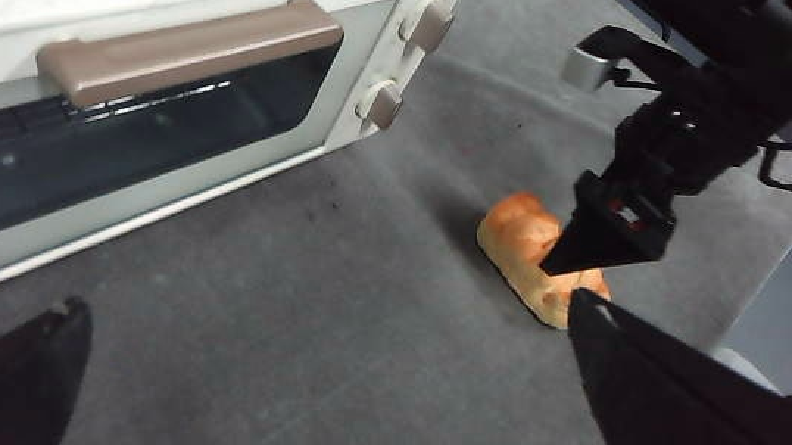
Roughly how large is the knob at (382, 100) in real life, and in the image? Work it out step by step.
Actual size ≈ 3.4 cm
Edges: (370, 121), (394, 80)
Apparent size = √((394 − 370)² + (121 − 80)²) = 48 px
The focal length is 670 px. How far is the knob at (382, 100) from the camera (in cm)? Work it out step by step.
Distance from the camera = focal length × actual size ÷ apparent size = 670 × 3.4 ÷ 48 = 47.5 cm
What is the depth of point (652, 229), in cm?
40.7
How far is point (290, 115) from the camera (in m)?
0.444
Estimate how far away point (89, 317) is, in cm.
12.3
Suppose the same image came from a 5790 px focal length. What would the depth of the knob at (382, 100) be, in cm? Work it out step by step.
Distance from the camera = focal length × actual size ÷ apparent size = 5790 × 3.4 ÷ 48 = 410.1 cm
